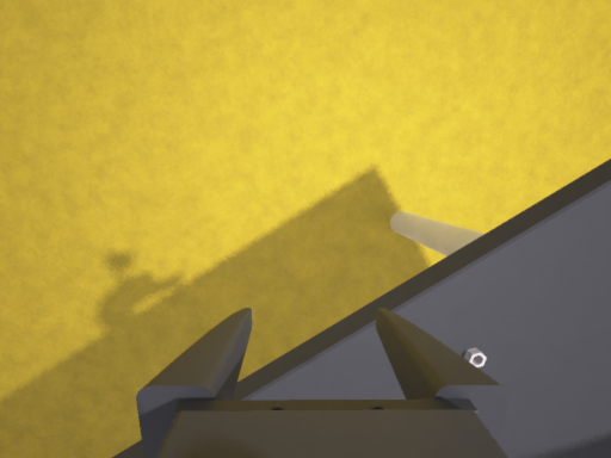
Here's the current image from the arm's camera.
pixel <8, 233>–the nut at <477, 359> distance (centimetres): 149.8
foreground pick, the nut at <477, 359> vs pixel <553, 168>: nut at <477, 359>
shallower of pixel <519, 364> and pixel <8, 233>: pixel <519, 364>
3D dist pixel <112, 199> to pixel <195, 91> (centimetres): 51.5
